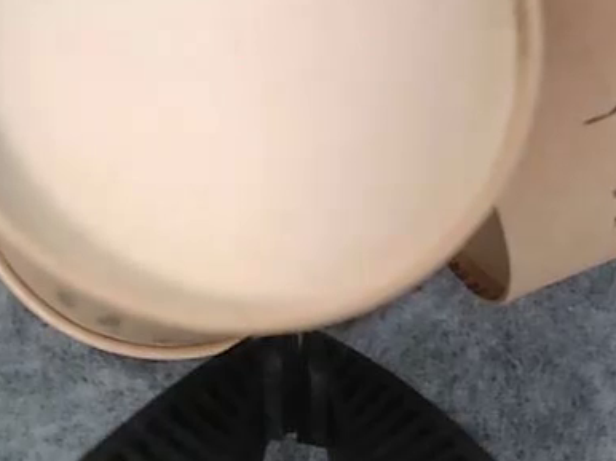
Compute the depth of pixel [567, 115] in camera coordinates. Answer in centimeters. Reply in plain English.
The z-distance from the camera to pixel [567, 115] is 10.2 cm.
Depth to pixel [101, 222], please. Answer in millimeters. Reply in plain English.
Looking through the camera, pixel [101, 222] is about 63 mm away.
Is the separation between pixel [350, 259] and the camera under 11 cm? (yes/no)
yes
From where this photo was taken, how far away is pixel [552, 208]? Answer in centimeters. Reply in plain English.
The estimated depth of pixel [552, 208] from the camera is 10.5 cm.
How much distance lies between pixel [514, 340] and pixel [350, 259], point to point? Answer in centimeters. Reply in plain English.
The straight-line distance between pixel [514, 340] and pixel [350, 259] is 10.1 cm.
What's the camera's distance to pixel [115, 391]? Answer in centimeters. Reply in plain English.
Looking through the camera, pixel [115, 391] is about 13.7 cm away.
